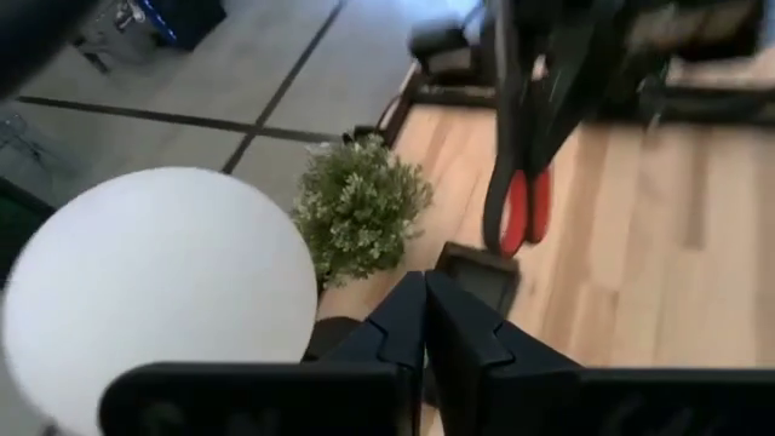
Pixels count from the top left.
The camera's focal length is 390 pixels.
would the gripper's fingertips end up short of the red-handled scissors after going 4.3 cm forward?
yes
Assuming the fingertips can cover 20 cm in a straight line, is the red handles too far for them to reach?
no
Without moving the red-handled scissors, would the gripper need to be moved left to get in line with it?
no
